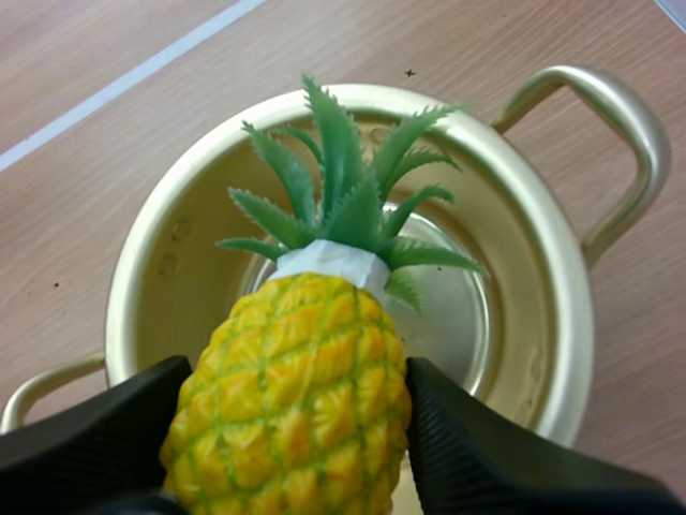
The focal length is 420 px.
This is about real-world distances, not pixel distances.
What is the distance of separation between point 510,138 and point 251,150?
0.13m

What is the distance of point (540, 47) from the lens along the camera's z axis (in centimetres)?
20.8

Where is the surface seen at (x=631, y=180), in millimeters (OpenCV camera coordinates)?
(128, -36, 185)

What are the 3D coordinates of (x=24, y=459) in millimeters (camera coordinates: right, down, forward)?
(-48, 29, 61)

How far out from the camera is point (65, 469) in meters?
0.07

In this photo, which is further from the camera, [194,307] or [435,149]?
[194,307]

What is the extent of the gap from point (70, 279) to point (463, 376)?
232mm

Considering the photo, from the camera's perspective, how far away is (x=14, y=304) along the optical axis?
0.841 ft

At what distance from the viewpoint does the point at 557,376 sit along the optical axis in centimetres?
11.0

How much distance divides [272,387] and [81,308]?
0.713 ft

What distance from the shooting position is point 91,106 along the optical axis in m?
0.27

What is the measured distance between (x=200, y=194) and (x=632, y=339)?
187 mm

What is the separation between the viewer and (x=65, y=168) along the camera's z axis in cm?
26.9

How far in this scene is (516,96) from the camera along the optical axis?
203 millimetres

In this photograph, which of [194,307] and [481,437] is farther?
[194,307]

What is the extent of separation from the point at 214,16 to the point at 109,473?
274 mm

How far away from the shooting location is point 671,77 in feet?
0.62

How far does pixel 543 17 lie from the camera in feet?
0.69

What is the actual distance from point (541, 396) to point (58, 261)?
0.899 feet

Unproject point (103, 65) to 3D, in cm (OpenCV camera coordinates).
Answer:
(-16.4, -13.2, 27.9)

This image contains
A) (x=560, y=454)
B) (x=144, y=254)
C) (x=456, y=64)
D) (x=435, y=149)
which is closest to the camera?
(x=560, y=454)

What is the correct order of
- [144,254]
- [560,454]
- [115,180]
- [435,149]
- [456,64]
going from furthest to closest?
[115,180]
[456,64]
[144,254]
[435,149]
[560,454]

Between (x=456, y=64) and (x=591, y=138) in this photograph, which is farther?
(x=456, y=64)
